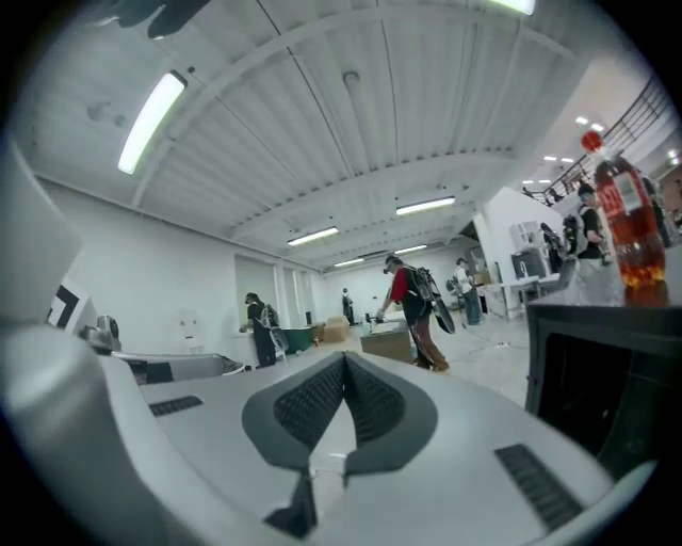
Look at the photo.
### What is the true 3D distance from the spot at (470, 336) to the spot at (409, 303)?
approx 177.0 cm

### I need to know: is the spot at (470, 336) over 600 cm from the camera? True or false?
False

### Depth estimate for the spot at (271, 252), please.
The depth is 404.8 cm.

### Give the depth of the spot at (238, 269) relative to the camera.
316.0 cm from the camera.

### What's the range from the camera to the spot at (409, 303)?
Close to 173.8 cm.

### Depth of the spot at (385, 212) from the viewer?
Approximately 343.7 cm.

